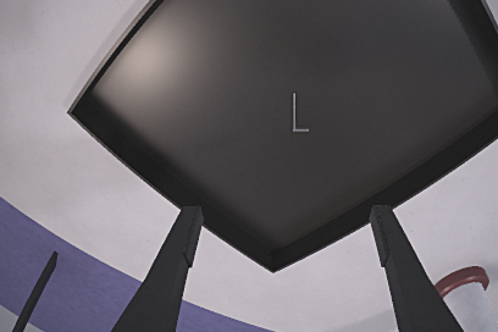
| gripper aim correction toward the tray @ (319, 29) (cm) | right: 2.3, then up: 6.0 |
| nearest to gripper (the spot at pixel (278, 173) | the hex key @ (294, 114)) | hex key @ (294, 114) |
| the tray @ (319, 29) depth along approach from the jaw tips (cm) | 11.5 |
